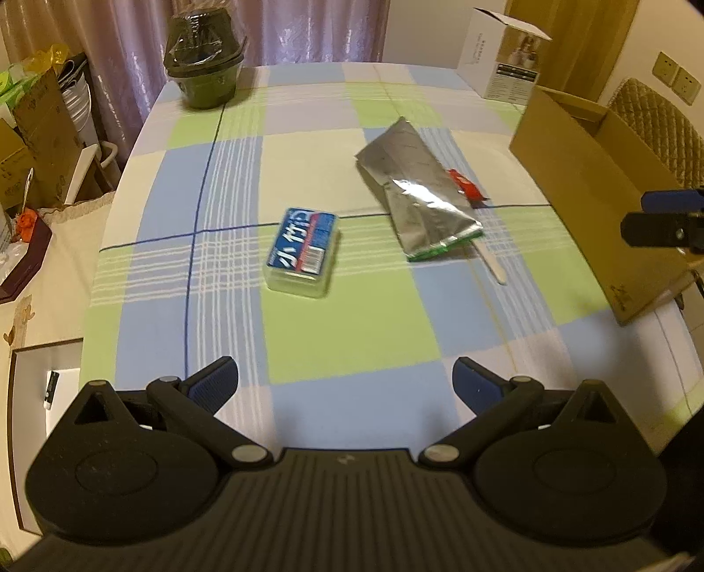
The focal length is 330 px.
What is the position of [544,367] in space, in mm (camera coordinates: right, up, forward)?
(196, -70, 285)

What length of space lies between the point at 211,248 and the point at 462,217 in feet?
0.88

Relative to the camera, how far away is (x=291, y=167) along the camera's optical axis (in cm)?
41.0

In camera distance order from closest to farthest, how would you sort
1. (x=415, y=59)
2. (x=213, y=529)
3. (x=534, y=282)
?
(x=213, y=529) → (x=534, y=282) → (x=415, y=59)

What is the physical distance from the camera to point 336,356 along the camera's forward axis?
291 mm

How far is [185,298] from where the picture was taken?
1.016ft

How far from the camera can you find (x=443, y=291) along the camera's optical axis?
0.33 m

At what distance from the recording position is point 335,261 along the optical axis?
0.34 metres

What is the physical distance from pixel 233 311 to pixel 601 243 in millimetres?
435

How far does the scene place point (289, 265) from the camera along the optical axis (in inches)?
11.73

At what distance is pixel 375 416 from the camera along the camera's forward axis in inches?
10.41

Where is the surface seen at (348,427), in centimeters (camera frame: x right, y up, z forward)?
(0.1, -10.6, 25.9)

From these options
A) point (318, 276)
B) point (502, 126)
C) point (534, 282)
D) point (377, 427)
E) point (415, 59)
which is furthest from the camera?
point (415, 59)

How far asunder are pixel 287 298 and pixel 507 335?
21.8cm

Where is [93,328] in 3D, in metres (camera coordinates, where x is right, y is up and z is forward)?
(-0.274, -0.033, 0.286)

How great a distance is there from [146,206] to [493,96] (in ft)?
2.15

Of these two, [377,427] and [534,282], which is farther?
[534,282]

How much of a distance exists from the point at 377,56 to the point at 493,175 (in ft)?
3.82

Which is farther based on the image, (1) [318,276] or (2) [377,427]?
(1) [318,276]

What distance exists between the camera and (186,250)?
33.8cm

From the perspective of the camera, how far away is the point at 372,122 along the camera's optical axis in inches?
18.68
